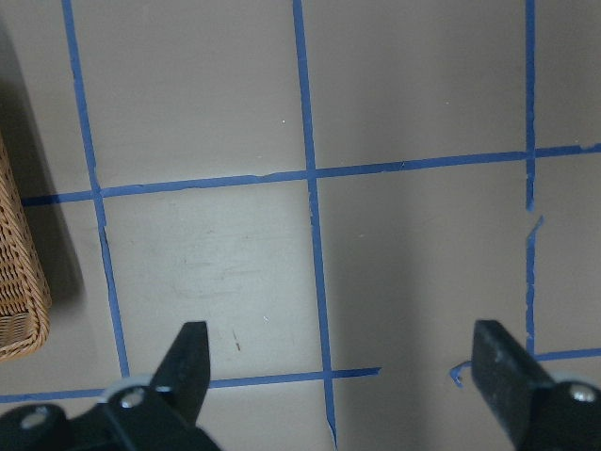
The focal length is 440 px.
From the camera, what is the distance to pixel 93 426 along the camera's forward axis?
9.6cm

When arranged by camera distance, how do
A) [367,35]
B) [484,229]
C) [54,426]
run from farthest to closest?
[484,229], [367,35], [54,426]

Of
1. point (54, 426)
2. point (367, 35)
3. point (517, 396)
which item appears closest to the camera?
point (54, 426)

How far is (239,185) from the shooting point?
0.48 metres

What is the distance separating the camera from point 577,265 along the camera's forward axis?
492 mm

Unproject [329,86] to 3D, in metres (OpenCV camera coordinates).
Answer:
(0.030, -0.148, 0.465)

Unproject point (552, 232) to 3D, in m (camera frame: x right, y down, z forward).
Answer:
(0.282, 0.007, 0.487)

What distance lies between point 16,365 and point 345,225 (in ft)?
1.39

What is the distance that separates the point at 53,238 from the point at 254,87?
0.926 ft

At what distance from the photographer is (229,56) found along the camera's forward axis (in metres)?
0.46

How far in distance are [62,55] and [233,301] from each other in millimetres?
321

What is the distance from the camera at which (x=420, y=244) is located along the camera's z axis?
1.614ft

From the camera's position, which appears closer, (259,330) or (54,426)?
(54,426)

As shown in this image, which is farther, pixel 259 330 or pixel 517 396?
pixel 259 330

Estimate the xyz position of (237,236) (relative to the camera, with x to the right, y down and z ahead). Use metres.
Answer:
(-0.070, 0.013, 0.495)

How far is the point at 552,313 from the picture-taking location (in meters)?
0.50

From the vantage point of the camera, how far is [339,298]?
505mm

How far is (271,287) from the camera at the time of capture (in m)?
0.50

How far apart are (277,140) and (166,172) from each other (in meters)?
0.13

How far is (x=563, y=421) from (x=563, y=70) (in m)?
0.48

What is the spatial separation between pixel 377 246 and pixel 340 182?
0.273 feet

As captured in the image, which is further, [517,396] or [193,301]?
[193,301]

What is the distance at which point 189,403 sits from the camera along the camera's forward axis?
12.0 cm
